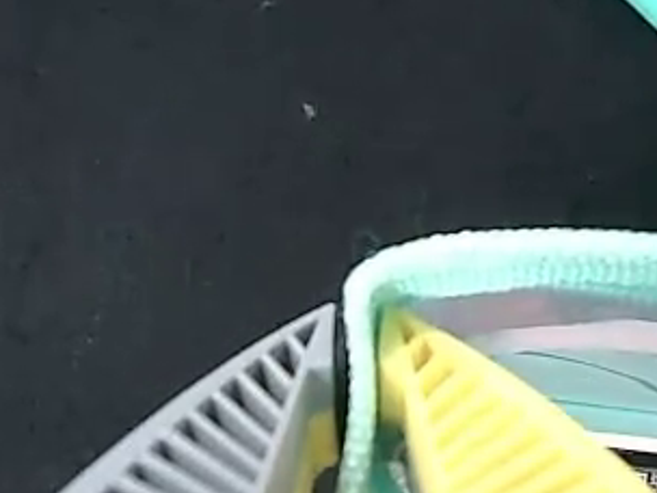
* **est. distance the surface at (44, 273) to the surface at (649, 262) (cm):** 19.8
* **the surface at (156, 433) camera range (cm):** 11.6
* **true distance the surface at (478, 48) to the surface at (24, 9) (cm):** 14.0
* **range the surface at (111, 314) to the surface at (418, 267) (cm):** 16.6
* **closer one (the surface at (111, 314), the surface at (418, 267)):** surface at (418, 267)
